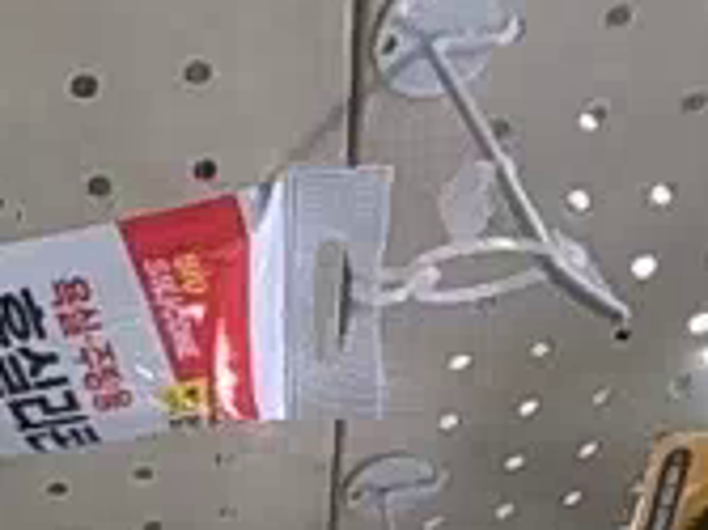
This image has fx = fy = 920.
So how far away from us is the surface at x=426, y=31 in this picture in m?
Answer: About 0.242 meters from the camera.
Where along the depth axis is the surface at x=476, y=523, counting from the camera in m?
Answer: The surface at x=476, y=523 sits about 0.380 meters away.
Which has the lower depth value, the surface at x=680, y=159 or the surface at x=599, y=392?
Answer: The surface at x=680, y=159 is in front.
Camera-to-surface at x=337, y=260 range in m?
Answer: The depth is 0.163 meters.
